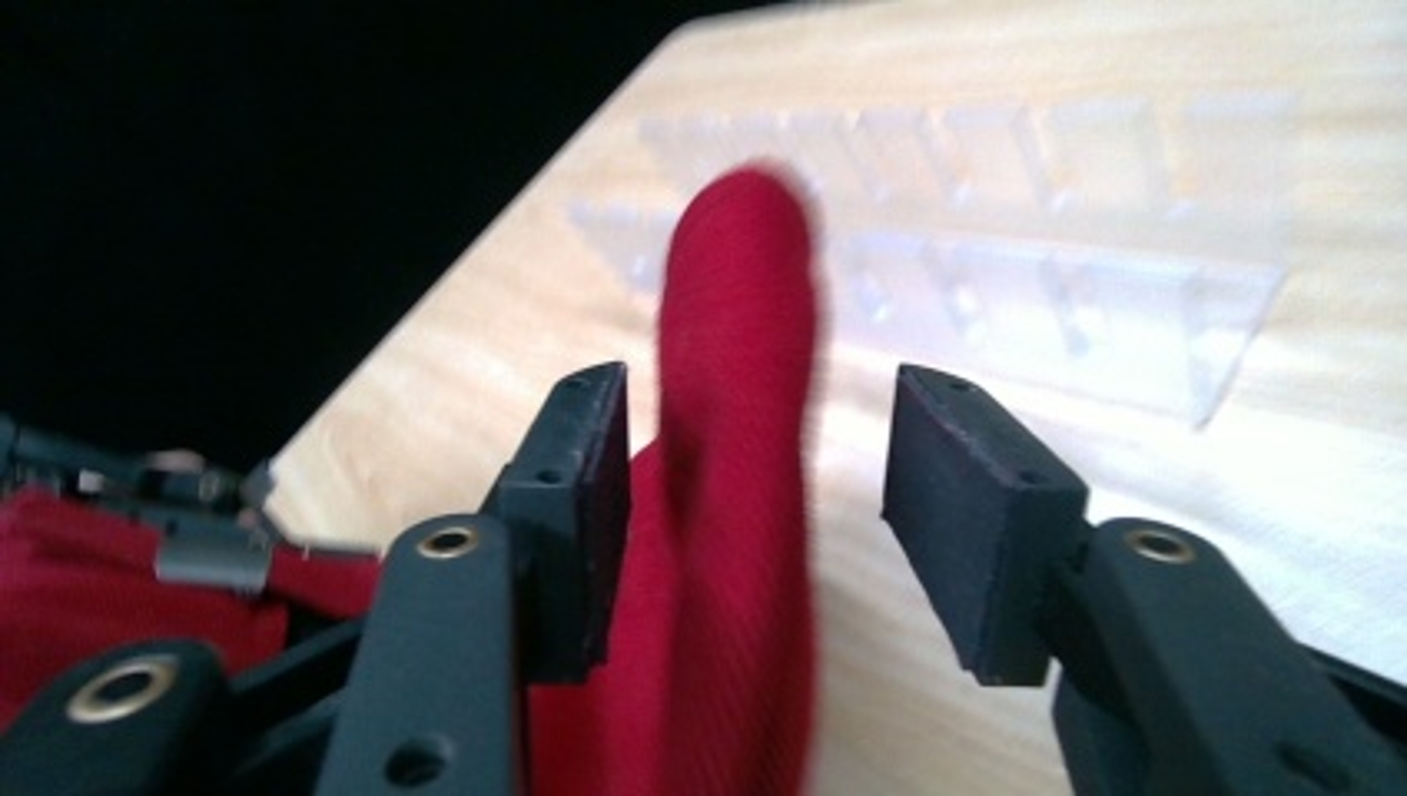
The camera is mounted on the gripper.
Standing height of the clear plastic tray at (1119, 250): 2.8 inches
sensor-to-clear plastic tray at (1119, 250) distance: 10.2 inches
